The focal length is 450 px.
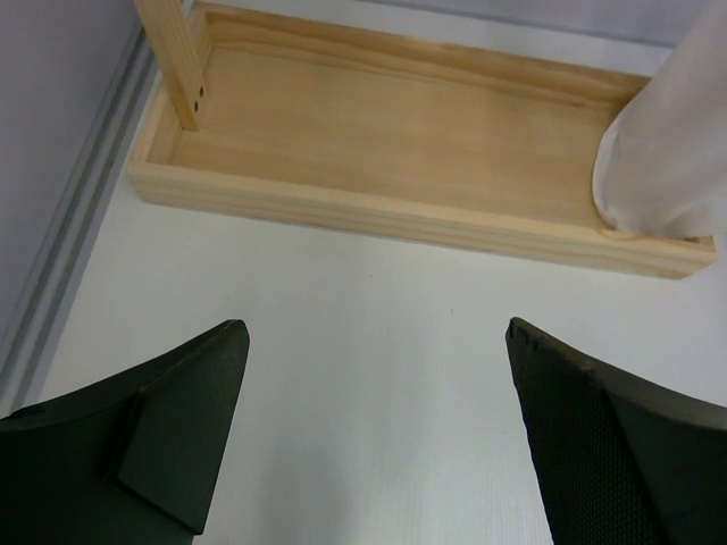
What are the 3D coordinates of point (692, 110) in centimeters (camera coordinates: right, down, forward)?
(29.6, -14.9, 40.2)

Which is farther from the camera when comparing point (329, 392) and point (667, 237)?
point (667, 237)

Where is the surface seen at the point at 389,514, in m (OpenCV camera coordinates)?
(0.016, 0.194, 0.354)

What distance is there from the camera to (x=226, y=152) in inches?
18.32

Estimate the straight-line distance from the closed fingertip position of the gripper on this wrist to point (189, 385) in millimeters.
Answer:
62

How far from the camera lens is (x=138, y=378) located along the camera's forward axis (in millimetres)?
95

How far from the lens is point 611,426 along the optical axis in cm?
8.0

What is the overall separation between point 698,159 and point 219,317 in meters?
0.438

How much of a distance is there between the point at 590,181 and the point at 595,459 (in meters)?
0.491

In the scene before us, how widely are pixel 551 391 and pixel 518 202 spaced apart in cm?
40.8

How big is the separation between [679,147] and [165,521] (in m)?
0.472

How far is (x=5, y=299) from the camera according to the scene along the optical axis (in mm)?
409

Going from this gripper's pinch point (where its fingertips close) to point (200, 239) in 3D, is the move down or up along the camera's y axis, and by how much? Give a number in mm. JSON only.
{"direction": "up", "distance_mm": 52}

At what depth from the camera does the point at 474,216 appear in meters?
0.415

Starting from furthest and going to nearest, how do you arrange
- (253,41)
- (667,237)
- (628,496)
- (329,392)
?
(253,41) > (667,237) > (329,392) > (628,496)

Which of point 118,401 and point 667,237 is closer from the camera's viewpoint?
point 118,401

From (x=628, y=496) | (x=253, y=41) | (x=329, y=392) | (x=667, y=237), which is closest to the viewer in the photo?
(x=628, y=496)

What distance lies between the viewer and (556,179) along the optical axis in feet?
1.647

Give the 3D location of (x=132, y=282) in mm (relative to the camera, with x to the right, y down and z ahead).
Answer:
(-218, 8, 406)

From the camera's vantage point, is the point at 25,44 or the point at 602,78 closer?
the point at 25,44

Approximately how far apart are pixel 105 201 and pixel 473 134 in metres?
0.400

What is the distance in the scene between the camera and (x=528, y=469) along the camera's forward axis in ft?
1.243

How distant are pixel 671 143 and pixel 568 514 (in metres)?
0.428

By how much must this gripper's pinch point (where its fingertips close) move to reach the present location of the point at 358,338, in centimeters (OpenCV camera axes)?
(-1.1, 4.1, 25.9)

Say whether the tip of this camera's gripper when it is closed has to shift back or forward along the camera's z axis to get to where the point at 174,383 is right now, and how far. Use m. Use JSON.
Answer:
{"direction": "back", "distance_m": 0.050}

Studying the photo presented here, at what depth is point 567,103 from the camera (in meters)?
0.548

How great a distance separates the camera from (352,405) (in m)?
0.384
